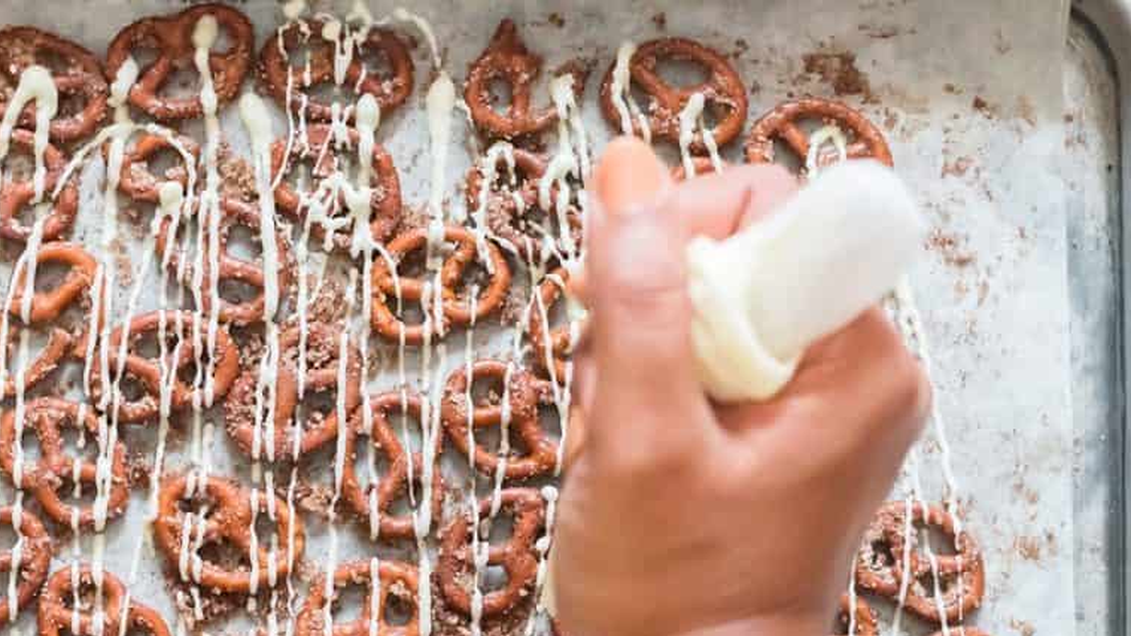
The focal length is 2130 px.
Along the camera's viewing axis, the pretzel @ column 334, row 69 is 62cm out.
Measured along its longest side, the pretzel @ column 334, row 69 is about 5cm.
